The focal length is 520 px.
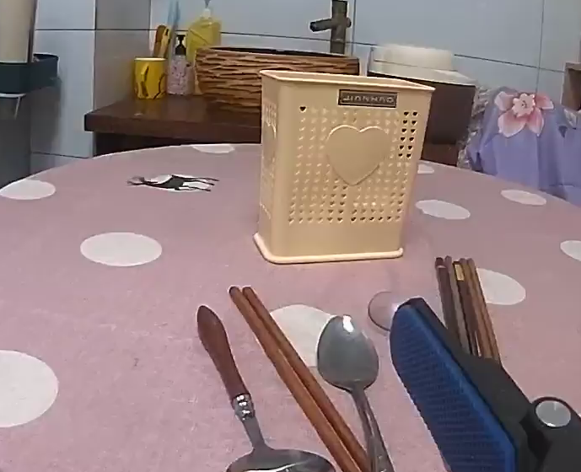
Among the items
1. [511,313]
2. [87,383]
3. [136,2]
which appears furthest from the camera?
[136,2]

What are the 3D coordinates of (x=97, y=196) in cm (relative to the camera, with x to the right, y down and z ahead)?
(-21.1, -4.1, 53.9)

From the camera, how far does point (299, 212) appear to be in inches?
16.91

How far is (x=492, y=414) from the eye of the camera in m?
0.079

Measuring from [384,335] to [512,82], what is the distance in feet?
4.358

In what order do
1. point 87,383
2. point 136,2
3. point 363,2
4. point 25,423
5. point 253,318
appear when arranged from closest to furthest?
1. point 25,423
2. point 87,383
3. point 253,318
4. point 136,2
5. point 363,2

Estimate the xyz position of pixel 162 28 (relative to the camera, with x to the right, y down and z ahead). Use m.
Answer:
(-0.344, -0.574, 1.317)

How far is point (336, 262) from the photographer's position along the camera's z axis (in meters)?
0.454

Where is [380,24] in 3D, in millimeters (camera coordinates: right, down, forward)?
(273, -579, 1362)

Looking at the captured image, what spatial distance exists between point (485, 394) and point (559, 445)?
18 mm

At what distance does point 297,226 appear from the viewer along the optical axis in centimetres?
43.3

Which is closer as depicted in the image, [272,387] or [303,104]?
[272,387]

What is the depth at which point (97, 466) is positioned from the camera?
0.209 metres

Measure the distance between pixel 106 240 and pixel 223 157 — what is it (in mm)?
351

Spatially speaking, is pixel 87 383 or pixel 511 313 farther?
pixel 511 313

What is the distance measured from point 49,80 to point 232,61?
0.389m

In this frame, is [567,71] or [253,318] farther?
[567,71]

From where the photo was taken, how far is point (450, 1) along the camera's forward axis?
4.368 feet

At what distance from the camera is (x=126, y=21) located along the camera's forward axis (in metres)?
1.176

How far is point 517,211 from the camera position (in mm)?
638

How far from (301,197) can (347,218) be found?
48mm

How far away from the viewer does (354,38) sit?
1.379 metres

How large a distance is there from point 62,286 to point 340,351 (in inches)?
8.00
